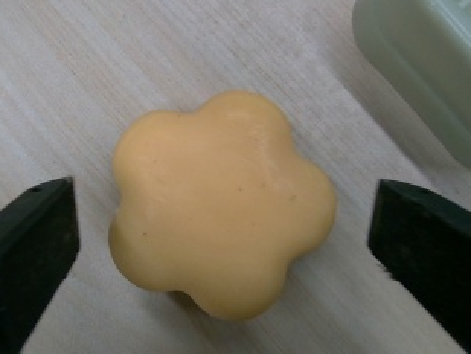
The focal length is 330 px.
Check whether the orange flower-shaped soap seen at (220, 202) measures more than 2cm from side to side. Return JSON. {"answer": true}
